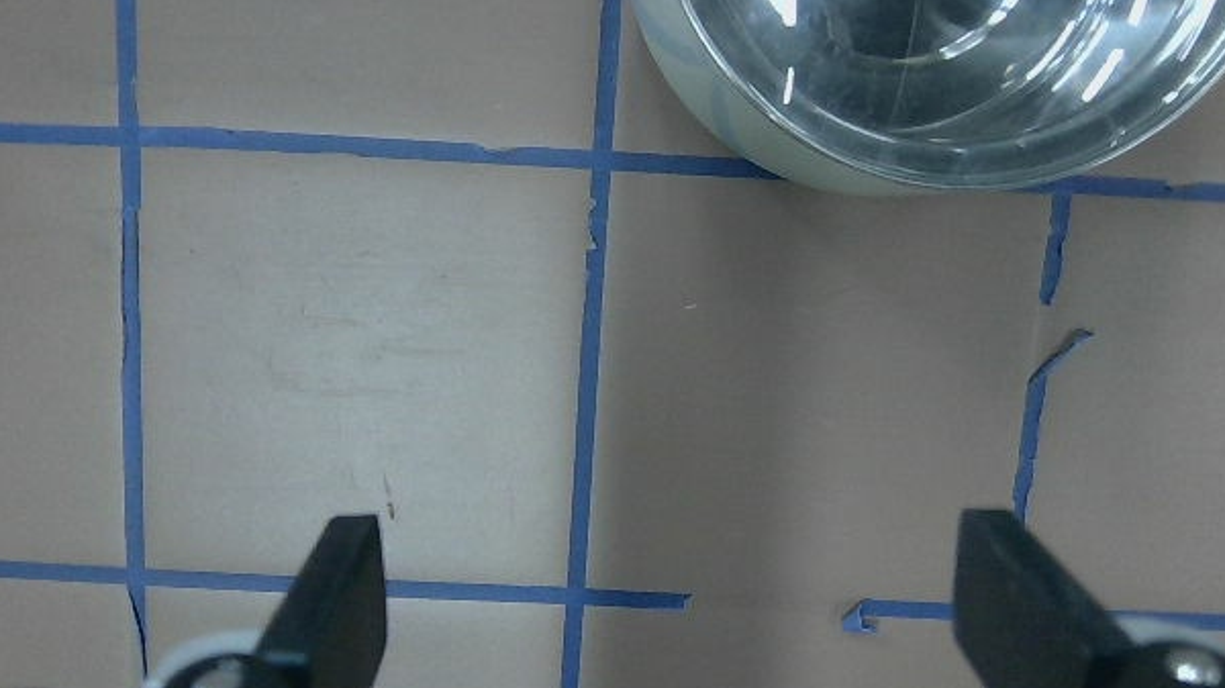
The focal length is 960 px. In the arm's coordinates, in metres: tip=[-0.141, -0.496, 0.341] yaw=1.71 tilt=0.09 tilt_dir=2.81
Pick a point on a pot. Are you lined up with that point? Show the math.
Pot: at (889, 5)
Going straight down, the gripper lands at: (610, 298)
Error right in the image ≈ 0.125 m
Error up in the image ≈ 0.136 m
Image right, in the arm's axes = (cos(yaw), sin(yaw)) = (cos(1.71), sin(1.71)) = (-0.139, 0.990)
Image up, in the arm's axes = (-sin(yaw), cos(yaw)) = (-0.990, -0.139)
Move = error right · image right + error up · image up = 0.125 · (-0.139, 0.990) + 0.136 · (-0.990, -0.139) = (-0.152, 0.105) m
Goal = tip + move = (-0.141, -0.496) + (-0.152, 0.105) = (-0.293, -0.391) m
Distance to move = √((-0.152)² + 0.105²) = 0.185 m
Lined up (within 0.02 m)? 0.185 ≥ 0.02, so no
